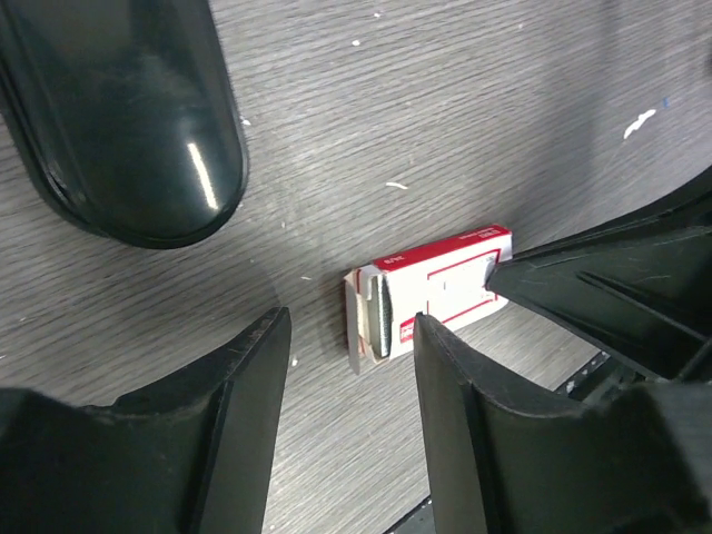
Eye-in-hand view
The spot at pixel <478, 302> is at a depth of 19.4 centimetres.
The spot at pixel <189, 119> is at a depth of 6.4 centimetres.
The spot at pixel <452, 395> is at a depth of 8.8 centimetres.
